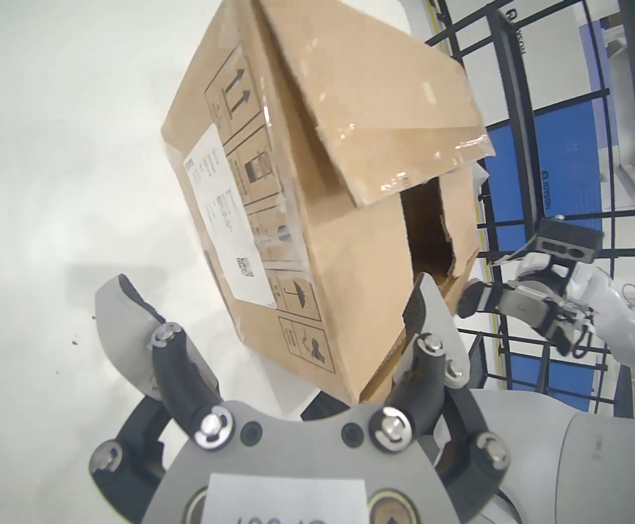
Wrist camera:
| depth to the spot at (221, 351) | 9.7 in |
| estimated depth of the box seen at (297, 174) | 4.5 in |
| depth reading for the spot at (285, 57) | 3.8 in |
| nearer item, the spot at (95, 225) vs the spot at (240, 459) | The spot at (240, 459) |
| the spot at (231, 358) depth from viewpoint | 10.0 in |
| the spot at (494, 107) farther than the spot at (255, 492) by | 83.4 in |
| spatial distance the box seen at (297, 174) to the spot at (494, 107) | 124.0 in |
